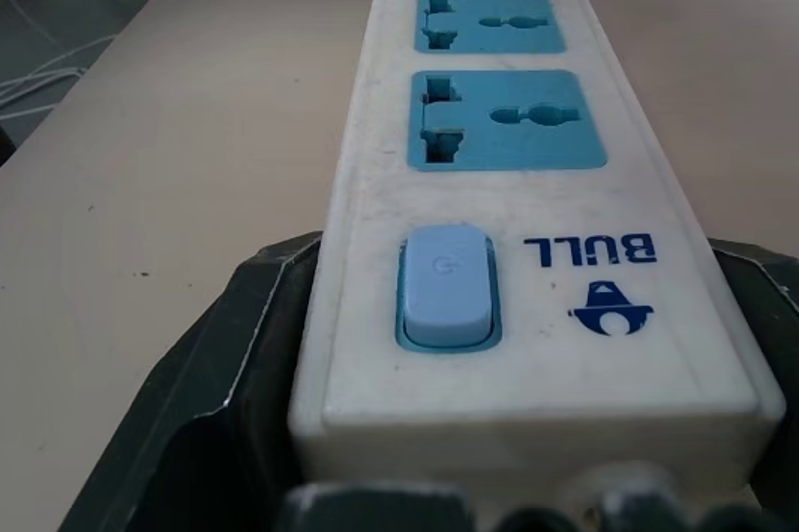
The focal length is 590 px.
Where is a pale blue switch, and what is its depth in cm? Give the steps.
Pixel: (445, 282)
Edge pixels: (399, 287), (493, 287)
Size in pixels = 493 - 399 = 94 px
Real size: about 1.1 cm
Distance = focal length * real size / size in pixels = 590 * 1.1 / 94 = 6.9 cm
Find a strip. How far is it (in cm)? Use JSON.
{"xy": [507, 182], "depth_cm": 8.7}
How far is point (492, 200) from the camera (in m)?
0.084
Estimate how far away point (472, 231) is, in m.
0.075
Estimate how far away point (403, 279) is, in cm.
7.0
